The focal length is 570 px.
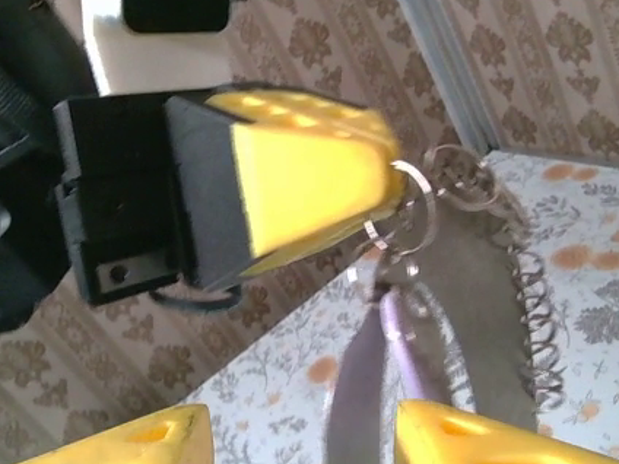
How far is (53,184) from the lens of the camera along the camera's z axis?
0.272 metres

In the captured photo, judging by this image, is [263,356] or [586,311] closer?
[586,311]

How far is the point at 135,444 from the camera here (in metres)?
0.076

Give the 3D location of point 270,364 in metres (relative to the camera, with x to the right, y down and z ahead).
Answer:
(-0.050, 0.170, 0.742)

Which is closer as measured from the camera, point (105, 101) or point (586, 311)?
point (105, 101)

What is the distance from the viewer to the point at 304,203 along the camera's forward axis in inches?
5.63

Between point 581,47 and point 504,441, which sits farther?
point 581,47

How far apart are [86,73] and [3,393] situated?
25.28 inches

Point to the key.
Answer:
[397,343]

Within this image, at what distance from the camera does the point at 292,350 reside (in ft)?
2.429

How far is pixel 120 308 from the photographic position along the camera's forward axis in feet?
2.543

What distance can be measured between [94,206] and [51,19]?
0.365ft

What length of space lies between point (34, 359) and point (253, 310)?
305 mm

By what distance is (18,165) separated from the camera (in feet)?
0.837

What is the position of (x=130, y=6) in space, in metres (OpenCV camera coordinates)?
(-0.055, -0.070, 0.172)

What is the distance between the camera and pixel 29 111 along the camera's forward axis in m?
0.223

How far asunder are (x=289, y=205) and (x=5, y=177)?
0.172 m

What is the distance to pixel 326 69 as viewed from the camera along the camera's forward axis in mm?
823
